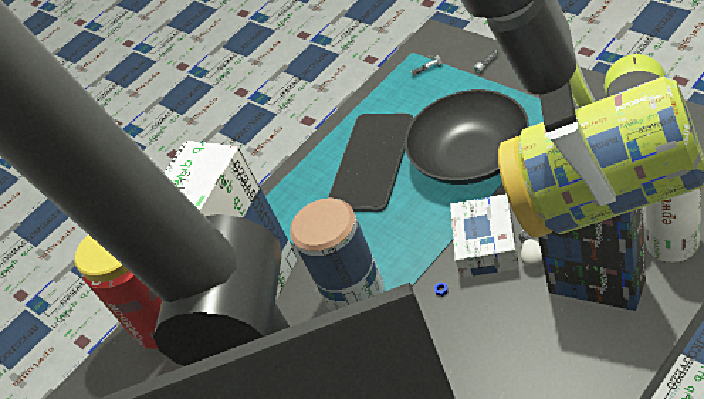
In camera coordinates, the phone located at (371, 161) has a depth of 1.080 m.
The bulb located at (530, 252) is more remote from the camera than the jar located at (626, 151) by 0.330 m.
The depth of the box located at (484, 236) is 0.923 m.
